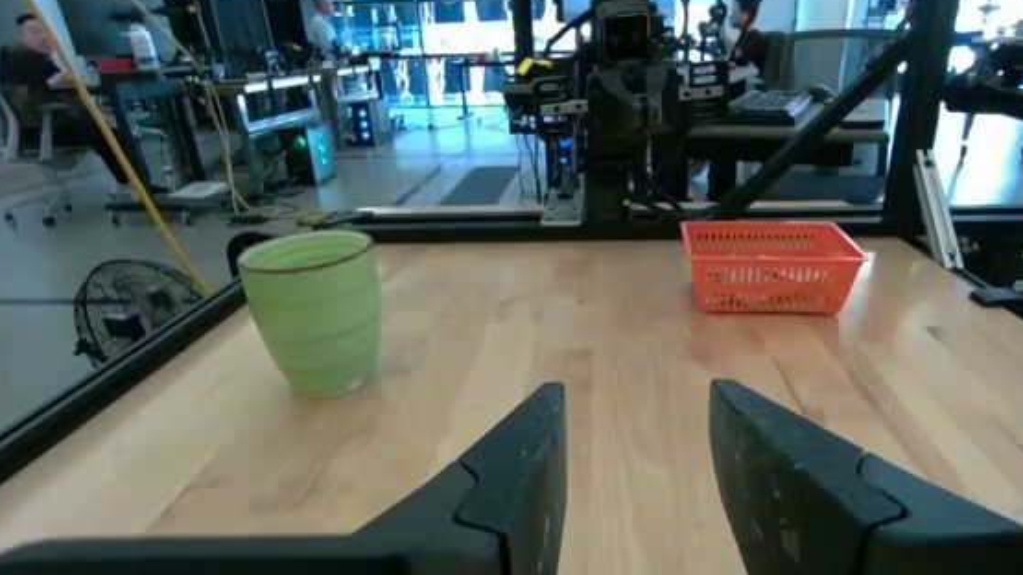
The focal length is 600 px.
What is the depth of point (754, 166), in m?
1.253
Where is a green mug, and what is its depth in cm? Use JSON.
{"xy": [308, 271], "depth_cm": 37.7}
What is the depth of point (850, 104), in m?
0.677
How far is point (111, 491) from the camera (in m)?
0.341
